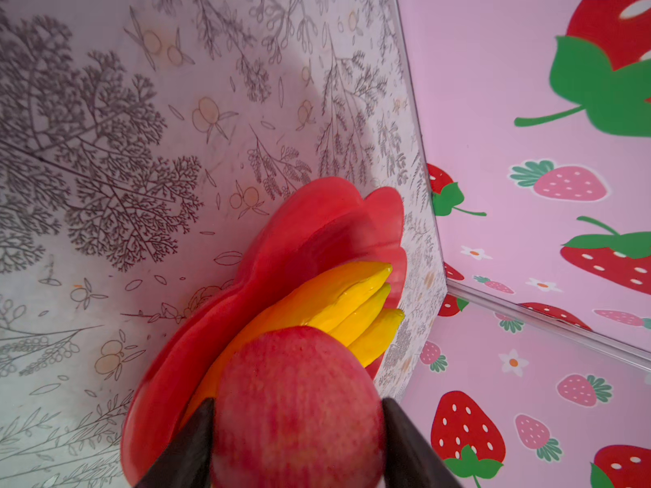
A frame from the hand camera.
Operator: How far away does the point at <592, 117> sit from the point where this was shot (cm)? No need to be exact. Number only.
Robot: 28
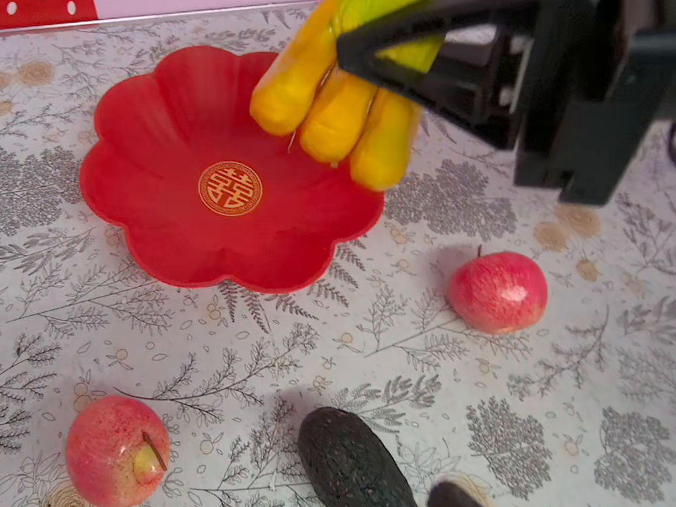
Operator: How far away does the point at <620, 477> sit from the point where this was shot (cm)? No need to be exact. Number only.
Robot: 38
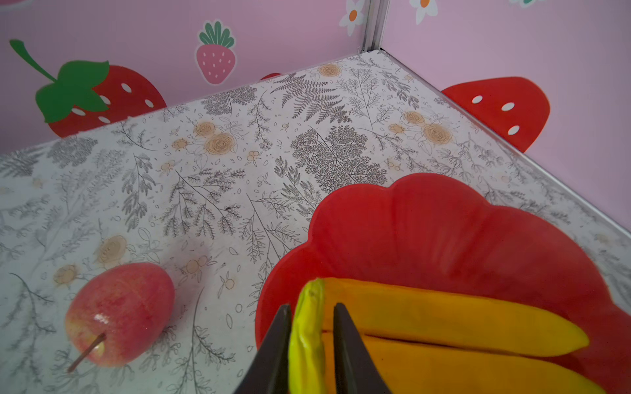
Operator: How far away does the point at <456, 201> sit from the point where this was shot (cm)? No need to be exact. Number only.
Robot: 20
